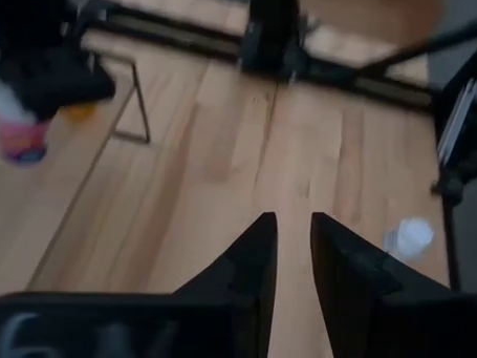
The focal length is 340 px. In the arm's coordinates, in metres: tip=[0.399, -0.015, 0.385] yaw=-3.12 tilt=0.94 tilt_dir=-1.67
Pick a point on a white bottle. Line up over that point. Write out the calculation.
White bottle: at (408, 240)
Going straight down, the gripper lands at: (225, 353)
Gap right in the picture ≈ 0.241 m
Gap up in the picture ≈ 0.137 m
Picture right, in the arm's axes = (cos(yaw), sin(yaw)) = (cos(-3.12), sin(-3.12)) = (-1.000, -0.022)
Picture up, in the arm's axes = (-sin(yaw), cos(yaw)) = (0.022, -1.000)
Move = gap right * picture right + gap up * picture up = 0.241 * (-1.000, -0.022) + 0.137 * (0.022, -1.000) = (-0.238, -0.142) m
Target = tip + move = (0.399, -0.015) + (-0.238, -0.142) = (0.161, -0.157) m
Distance to move = sqrt((-0.238)^2 + (-0.142)^2) = 0.277 m
Lined up before moving (within 0.02 m)? 0.277 >= 0.02, so no
